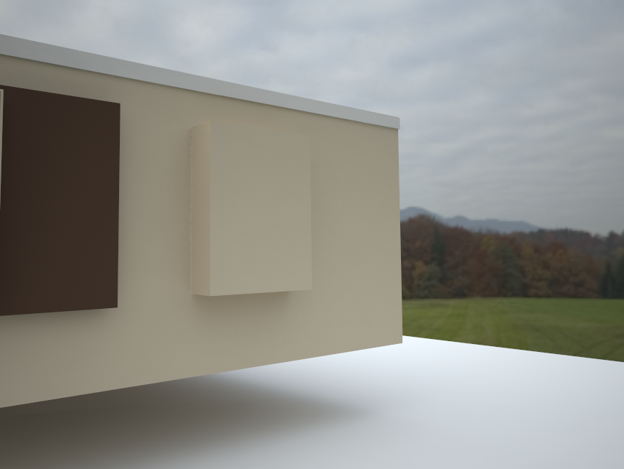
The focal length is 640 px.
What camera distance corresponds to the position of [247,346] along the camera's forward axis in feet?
17.9

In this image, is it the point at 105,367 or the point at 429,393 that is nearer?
the point at 105,367

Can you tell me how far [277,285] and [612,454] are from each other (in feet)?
10.2

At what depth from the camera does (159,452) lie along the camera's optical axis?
550cm

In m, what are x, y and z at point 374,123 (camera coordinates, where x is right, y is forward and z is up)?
(0.65, 6.58, 1.15)

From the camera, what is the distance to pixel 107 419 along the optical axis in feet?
21.6

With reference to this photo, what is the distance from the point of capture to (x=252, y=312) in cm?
549

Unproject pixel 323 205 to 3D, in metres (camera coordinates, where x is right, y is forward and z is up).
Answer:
(0.11, 6.09, 0.28)

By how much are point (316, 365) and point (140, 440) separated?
13.4ft

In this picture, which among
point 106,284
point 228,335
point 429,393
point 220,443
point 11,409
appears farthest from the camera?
point 429,393

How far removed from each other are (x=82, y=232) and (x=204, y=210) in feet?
3.16

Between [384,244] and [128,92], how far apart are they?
3118mm

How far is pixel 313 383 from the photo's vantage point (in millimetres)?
8267

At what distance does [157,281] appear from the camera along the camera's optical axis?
192 inches

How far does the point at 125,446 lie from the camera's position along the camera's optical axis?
5689mm

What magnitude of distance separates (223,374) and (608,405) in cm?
483

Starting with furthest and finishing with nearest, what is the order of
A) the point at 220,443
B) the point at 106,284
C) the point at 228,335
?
the point at 220,443, the point at 228,335, the point at 106,284

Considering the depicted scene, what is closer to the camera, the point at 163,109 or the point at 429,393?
the point at 163,109

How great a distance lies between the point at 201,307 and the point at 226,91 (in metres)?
1.81

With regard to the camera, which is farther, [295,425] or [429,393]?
[429,393]

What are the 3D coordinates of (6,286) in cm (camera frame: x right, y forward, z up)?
(-194, 403, -33)

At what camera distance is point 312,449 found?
220 inches

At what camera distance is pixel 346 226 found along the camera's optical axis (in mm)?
6295
